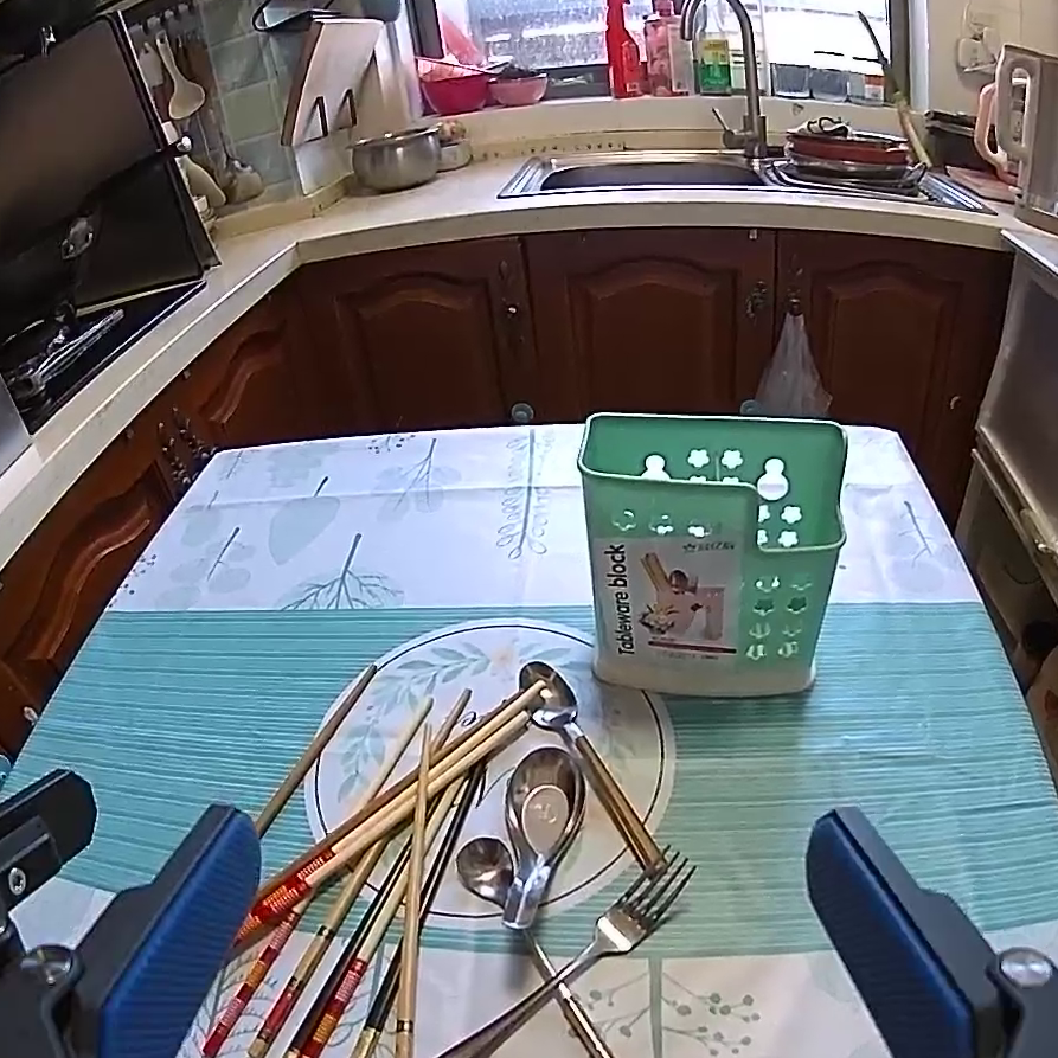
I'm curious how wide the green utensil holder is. about 13.2 cm
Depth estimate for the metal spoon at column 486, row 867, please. about 36.4 cm
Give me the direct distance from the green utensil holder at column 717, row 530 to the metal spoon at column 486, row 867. about 21.0 cm
